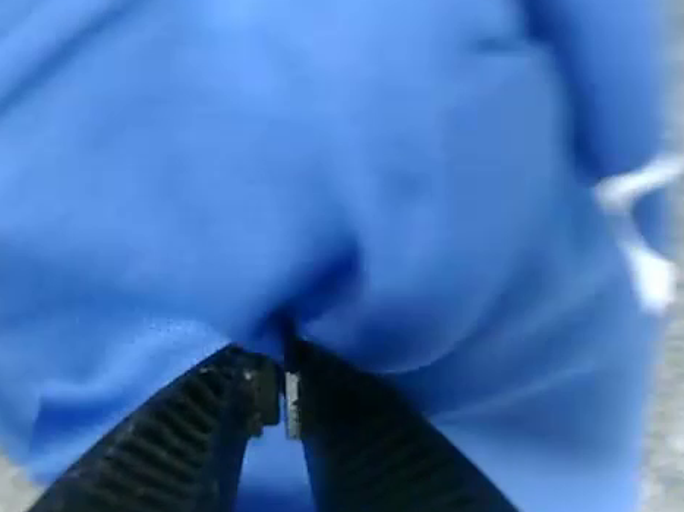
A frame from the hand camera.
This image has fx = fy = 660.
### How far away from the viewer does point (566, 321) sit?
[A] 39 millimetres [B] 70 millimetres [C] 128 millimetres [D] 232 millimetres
[C]

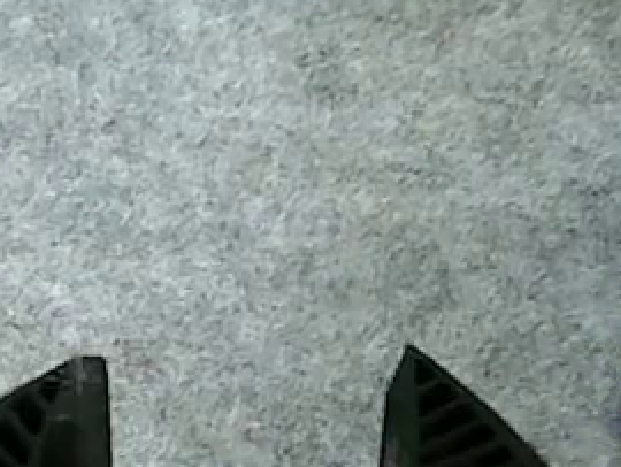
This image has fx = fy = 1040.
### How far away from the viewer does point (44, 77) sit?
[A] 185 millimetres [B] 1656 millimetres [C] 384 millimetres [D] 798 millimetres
[A]

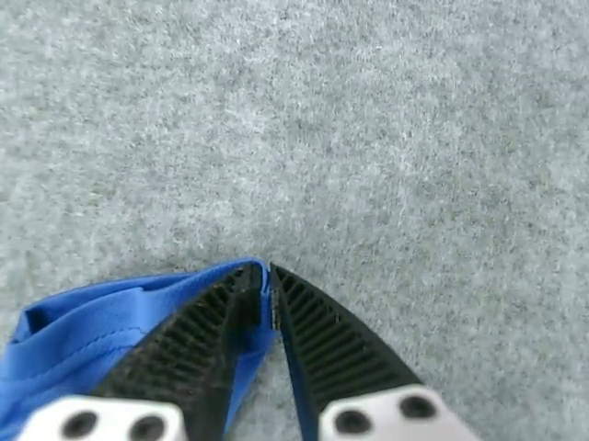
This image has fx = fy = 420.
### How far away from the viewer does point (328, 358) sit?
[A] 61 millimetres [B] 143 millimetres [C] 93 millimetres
[C]

